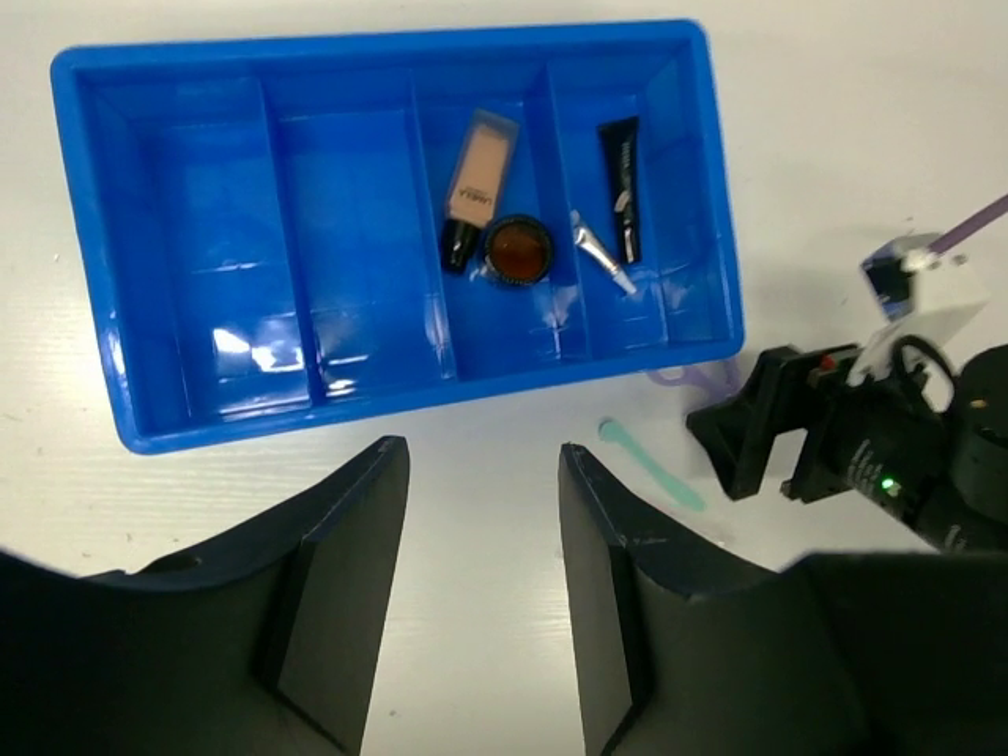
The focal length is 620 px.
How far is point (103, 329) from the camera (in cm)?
29.8
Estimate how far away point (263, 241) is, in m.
0.388
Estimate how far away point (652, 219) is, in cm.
43.3
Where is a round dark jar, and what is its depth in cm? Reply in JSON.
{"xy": [518, 251], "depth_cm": 39.0}
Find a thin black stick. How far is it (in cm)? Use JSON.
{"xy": [618, 166], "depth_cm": 42.1}
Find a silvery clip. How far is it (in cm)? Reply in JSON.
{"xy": [602, 254], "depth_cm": 42.4}
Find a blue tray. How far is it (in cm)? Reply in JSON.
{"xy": [191, 237], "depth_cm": 37.9}
